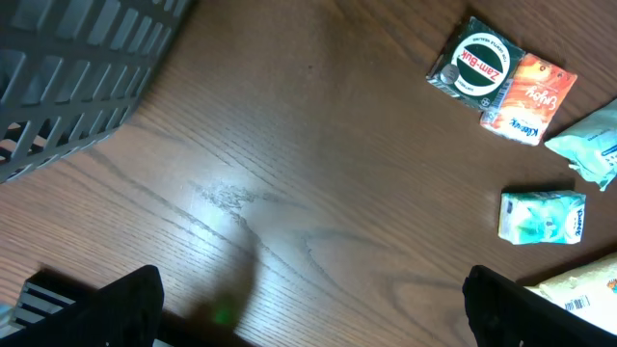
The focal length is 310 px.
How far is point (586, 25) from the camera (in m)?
0.306
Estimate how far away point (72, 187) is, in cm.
32.4
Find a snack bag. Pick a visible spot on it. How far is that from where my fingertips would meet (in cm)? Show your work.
Where the fingertips would meet: at (307, 285), depth ~ 9.5 cm
Snack bag: at (519, 119), depth ~ 29.4 cm
Ahead = object depth - fingertip depth = 29.4 - 9.5 = 19.9 cm
Right of the fingertips ~ 19.9 cm
Down from the fingertips ~ -8.6 cm
Total distance = sqrt(ahead**2 + right**2 + down**2) = sqrt(19.9**2 + 19.9**2 + (-8.6)**2) = 29.4 cm
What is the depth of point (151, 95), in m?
0.306
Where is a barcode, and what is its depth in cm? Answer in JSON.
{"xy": [579, 303], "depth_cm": 37.3}
